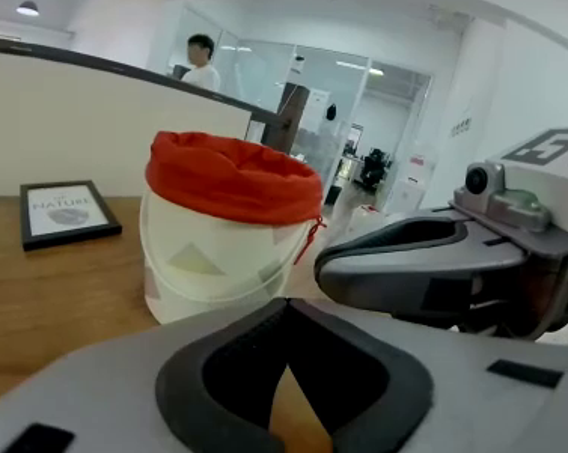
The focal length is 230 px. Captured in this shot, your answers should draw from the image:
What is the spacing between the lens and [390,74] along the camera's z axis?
2819mm

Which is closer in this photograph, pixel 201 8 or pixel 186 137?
pixel 186 137

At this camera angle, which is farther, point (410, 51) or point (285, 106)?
point (410, 51)

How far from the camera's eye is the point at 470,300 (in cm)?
8.9

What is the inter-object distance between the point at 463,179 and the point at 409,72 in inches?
97.16

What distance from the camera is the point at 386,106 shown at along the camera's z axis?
3.23 meters

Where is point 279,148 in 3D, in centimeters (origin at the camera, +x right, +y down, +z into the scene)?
(-3.2, -55.2, 154.0)

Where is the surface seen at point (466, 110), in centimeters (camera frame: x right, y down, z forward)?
(148.6, -88.0, 138.8)

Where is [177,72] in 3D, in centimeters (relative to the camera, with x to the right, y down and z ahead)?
(-111.5, -154.0, 187.2)

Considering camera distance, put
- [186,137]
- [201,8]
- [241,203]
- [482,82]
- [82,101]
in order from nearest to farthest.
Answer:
[241,203], [186,137], [82,101], [482,82], [201,8]

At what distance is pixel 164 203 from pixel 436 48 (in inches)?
147.79

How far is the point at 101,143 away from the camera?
480mm

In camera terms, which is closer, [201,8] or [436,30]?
[436,30]

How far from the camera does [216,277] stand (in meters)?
0.19

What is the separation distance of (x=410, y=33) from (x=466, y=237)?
3756mm

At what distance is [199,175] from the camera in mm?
152

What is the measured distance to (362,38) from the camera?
2507mm

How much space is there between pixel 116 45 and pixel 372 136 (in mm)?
4343

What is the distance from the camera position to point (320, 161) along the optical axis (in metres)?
3.42

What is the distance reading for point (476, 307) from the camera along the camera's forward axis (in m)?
0.09

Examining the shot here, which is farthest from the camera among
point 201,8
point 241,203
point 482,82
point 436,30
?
point 201,8

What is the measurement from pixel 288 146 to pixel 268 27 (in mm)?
3092

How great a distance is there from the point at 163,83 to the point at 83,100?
0.828 ft
